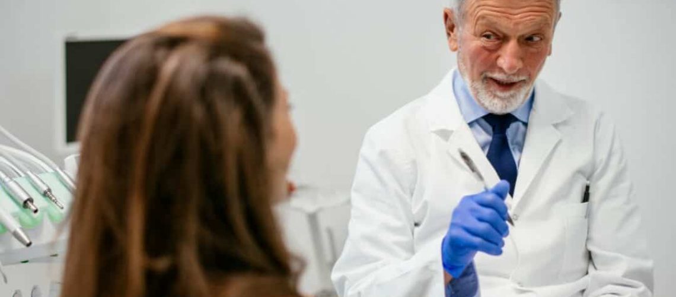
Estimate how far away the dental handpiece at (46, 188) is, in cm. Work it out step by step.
Edges: (25, 172), (64, 208)
Actual span ≈ 9.3 cm
Apparent span = √((64 − 25)² + (208 − 172)²) = 53 px
Focal length ≈ 870 px
Depth = focal length × actual span ÷ apparent span = 870 × 9.3 ÷ 53 = 152.7 cm
